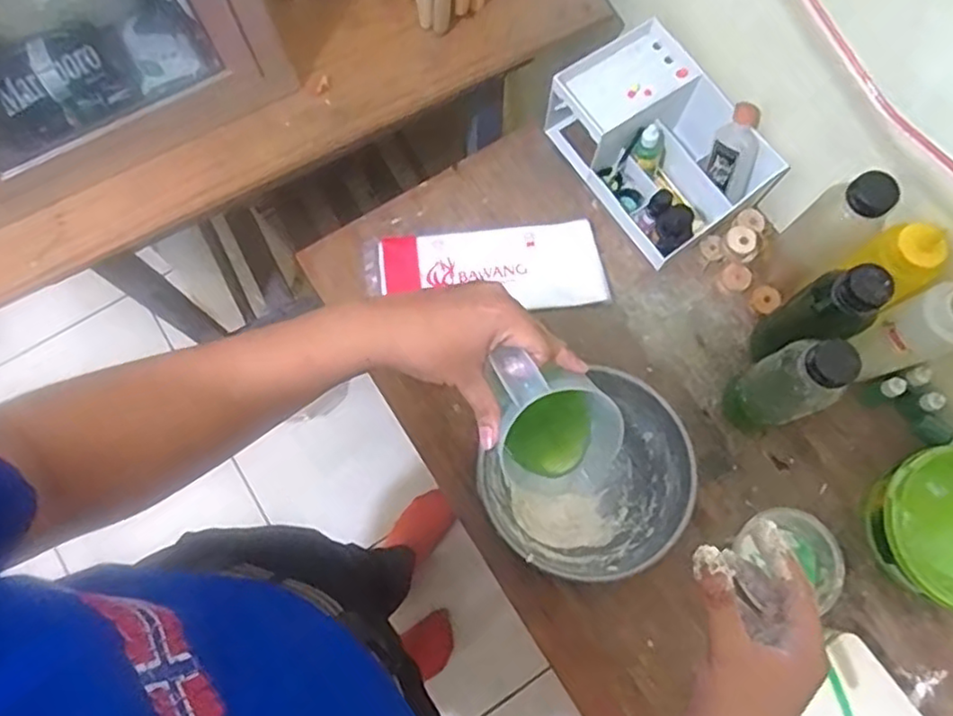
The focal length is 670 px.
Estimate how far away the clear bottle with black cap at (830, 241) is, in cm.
68.0
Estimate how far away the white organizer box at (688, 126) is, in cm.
76.2
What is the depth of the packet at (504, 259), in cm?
76.4
